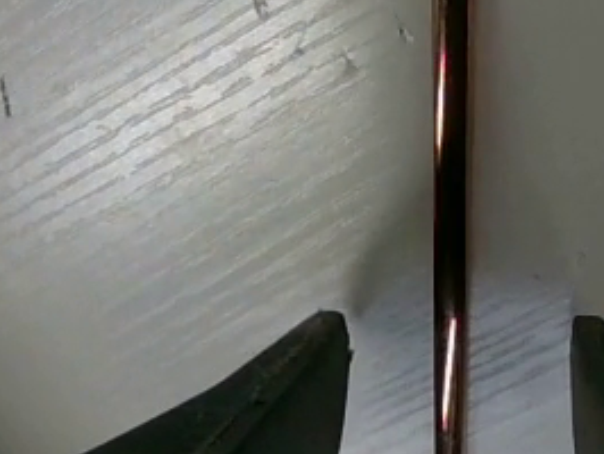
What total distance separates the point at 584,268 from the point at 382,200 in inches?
1.40

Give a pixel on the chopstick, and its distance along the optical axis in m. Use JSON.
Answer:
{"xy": [448, 248], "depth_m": 0.147}

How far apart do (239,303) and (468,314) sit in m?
0.041

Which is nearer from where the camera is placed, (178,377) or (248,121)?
(248,121)

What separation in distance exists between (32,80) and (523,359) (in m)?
0.094

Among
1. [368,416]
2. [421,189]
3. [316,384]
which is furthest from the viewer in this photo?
[368,416]

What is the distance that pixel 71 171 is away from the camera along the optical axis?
0.160 meters

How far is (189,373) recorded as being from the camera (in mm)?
172

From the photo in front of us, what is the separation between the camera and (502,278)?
0.148 m

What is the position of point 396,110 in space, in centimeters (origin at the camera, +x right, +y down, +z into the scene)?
(1.5, -1.9, 14.1)

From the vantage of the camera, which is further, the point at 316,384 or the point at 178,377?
the point at 178,377

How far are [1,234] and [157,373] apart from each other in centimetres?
3.6

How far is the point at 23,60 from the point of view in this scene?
154 mm

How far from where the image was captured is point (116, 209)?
0.529 ft

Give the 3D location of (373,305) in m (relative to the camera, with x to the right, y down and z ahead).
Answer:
(0.013, 0.014, 0.157)

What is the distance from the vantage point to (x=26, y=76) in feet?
0.508

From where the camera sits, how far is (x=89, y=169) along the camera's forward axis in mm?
159

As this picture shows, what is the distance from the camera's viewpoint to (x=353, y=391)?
16.5 centimetres
